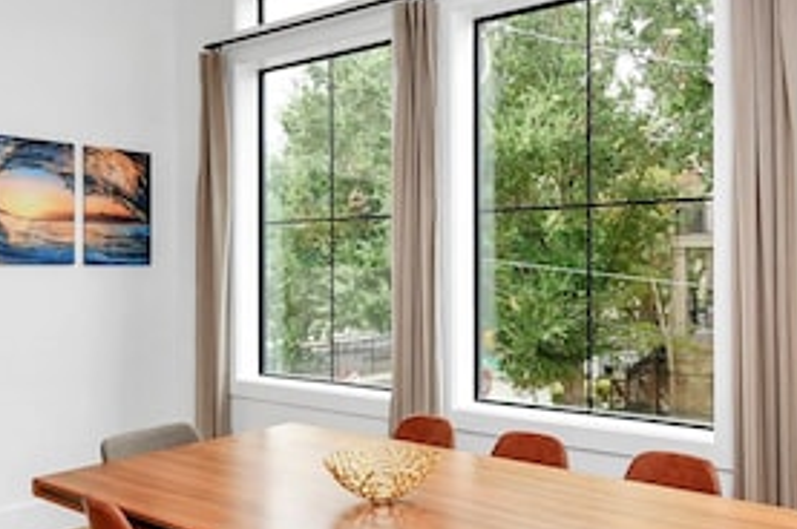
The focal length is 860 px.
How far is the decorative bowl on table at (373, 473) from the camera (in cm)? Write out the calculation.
Edge pixels: (325, 470), (437, 456)
Real size ≈ 31.3 cm
Size in the image = √((437 - 325)² + (470 - 456)²) = 113 px
Depth = focal length · real size / size in the image = 860 · 31.3 / 113 = 238.2 cm
